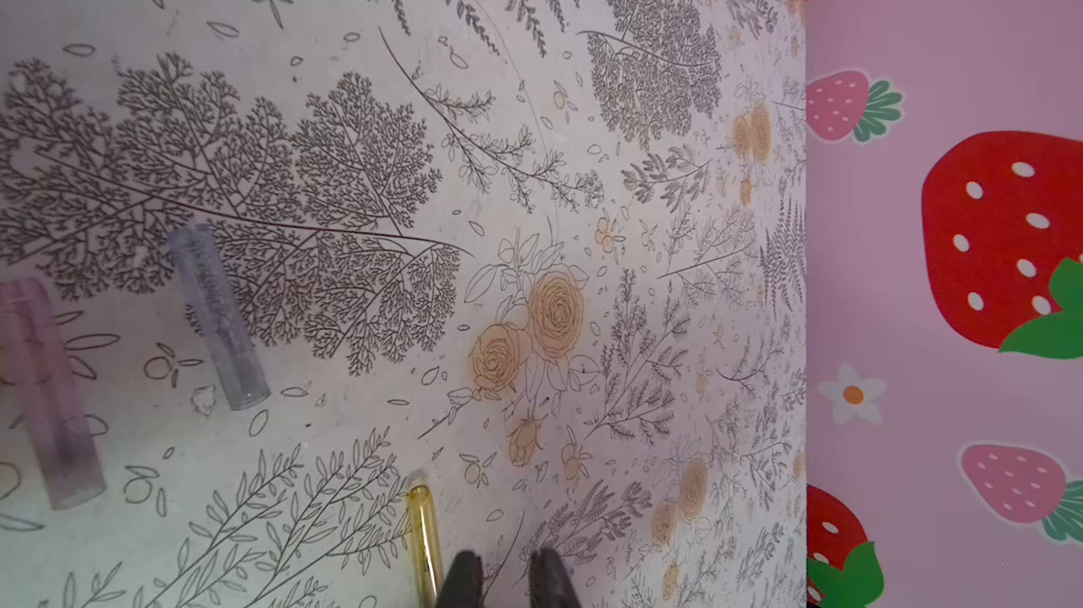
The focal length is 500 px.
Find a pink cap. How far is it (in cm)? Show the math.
Pixel: (42, 393)
Endpoints: (10, 281), (79, 503)
Apparent size = sqrt((79 - 10)^2 + (503 - 281)^2) = 232 px
True size ≈ 4.8 cm
Depth = focal length * true size / apparent size = 500 * 4.8 / 232 = 10.3 cm
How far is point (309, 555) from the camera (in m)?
0.149
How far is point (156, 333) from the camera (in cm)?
12.2
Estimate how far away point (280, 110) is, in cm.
14.0
